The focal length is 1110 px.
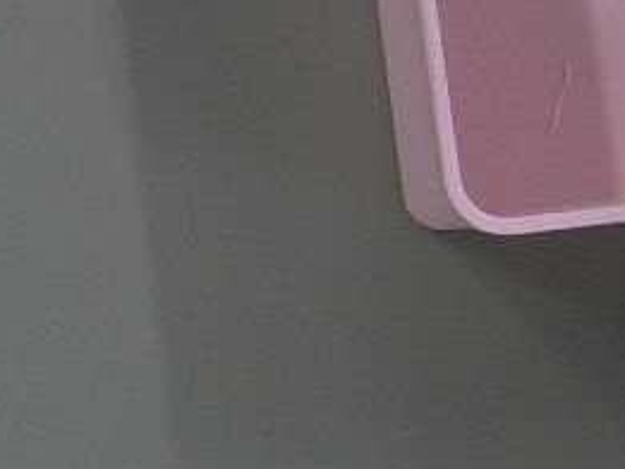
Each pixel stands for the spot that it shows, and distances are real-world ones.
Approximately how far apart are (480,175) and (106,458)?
0.160 m

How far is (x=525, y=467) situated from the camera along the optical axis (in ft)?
1.270

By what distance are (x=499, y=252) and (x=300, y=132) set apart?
7.9cm

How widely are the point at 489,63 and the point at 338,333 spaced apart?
10.8cm

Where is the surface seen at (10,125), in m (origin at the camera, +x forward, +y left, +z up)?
(0.373, 0.103, 0.038)

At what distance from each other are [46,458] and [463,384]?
0.469ft

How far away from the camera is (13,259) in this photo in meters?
0.370

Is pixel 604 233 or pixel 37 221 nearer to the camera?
pixel 37 221

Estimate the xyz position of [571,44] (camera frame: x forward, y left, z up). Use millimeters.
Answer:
(405, -89, 66)

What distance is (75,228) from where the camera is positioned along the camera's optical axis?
37.3cm

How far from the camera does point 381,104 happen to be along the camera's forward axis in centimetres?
39.2

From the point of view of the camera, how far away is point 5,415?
14.37 inches

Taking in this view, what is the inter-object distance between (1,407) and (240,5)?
0.161 metres

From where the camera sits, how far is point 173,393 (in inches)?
14.65

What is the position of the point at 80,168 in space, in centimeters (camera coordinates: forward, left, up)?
(37.5, 7.9, 2.3)

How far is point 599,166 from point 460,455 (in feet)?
0.363

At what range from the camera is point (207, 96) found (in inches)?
15.06

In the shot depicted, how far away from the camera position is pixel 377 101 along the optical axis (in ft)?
1.286

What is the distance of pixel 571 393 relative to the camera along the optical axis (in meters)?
0.392
